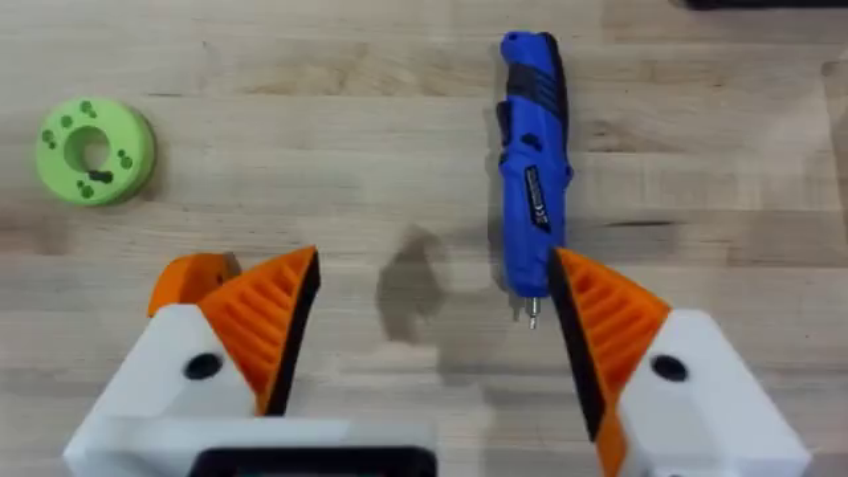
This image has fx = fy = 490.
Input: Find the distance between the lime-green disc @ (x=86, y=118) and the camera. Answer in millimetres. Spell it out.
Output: three hundred ninety millimetres
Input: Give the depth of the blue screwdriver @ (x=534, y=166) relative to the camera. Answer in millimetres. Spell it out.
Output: three hundred fifty-seven millimetres
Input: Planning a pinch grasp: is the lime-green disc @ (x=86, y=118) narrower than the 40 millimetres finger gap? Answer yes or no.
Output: no
